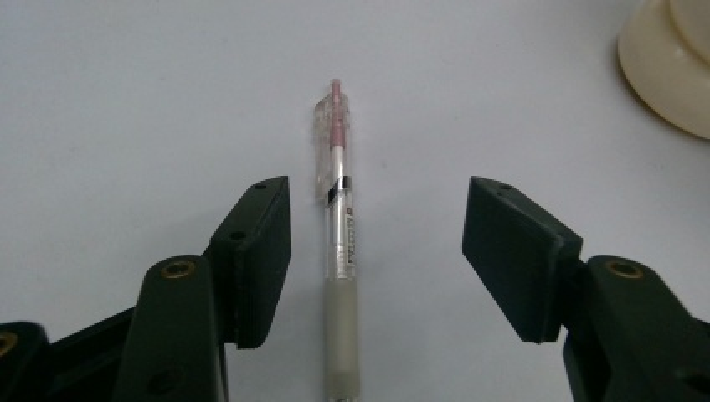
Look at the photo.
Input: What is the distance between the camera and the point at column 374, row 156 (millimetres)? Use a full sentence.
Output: The depth of the point at column 374, row 156 is 168 mm.
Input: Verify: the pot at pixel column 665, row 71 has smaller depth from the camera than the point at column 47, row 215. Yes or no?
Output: no
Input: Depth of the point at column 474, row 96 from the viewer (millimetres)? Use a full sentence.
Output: The distance from the camera to the point at column 474, row 96 is 189 mm.
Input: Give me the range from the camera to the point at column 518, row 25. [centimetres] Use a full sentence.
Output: The distance from the camera to the point at column 518, row 25 is 21.5 cm.
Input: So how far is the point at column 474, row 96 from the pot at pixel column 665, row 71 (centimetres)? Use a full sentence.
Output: The distance from the point at column 474, row 96 to the pot at pixel column 665, row 71 is 9.2 cm.
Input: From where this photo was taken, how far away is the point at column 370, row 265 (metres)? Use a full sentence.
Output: The point at column 370, row 265 sits 0.147 m from the camera.
